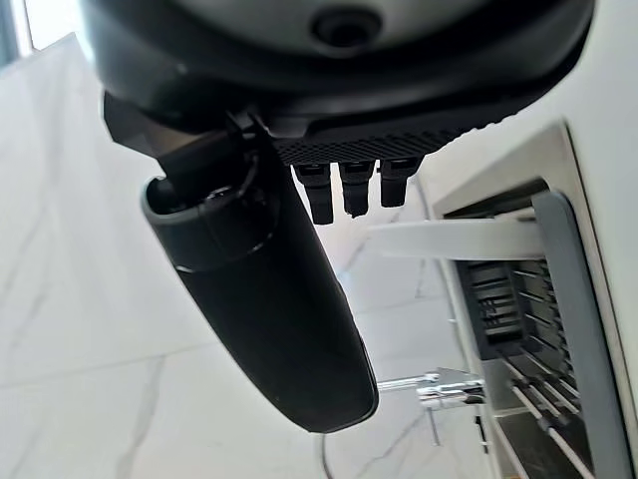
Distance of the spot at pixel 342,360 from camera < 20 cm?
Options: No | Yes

Yes

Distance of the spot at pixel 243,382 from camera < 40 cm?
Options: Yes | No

No

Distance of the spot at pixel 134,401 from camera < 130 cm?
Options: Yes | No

Yes

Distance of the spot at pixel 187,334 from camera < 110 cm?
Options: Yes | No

Yes

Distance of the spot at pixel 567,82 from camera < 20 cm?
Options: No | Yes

Yes

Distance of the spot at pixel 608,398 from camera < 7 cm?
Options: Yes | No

No

